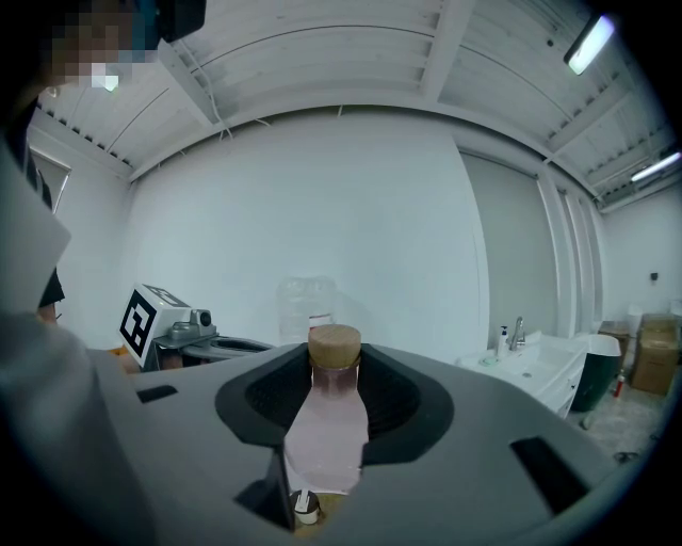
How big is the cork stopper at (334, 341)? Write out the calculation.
Physical span ≈ 2.8 cm
Opposite edges: (334, 324), (334, 369)
Span in pixels = 369 - 324 = 45 px
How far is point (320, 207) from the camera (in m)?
0.95
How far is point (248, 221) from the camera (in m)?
0.97
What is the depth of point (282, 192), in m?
0.98
